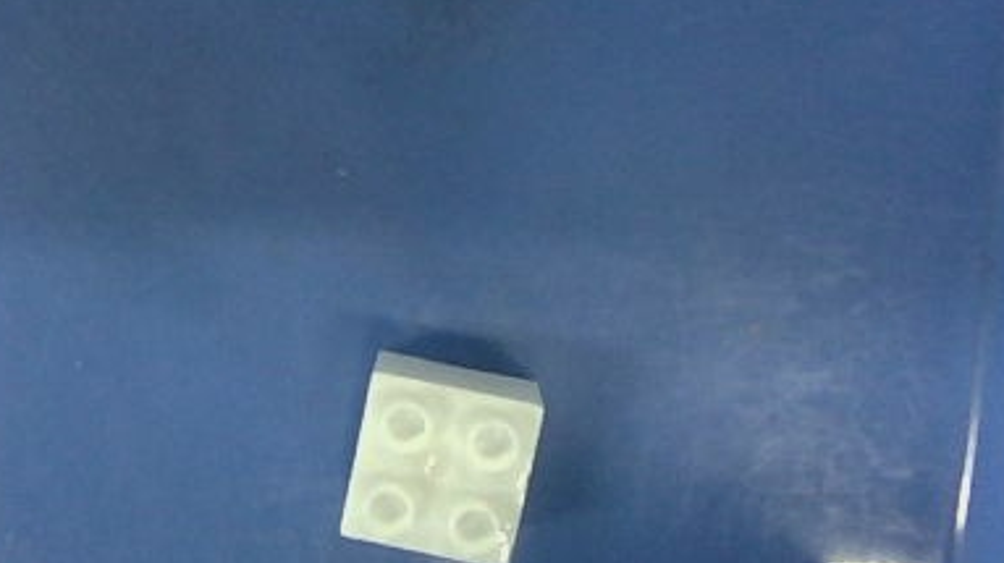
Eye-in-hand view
> More than 60 mm wide: is that true of the block at (449, 435)?
no
> The block at (449, 435) — depth (mm)? Number only.
225
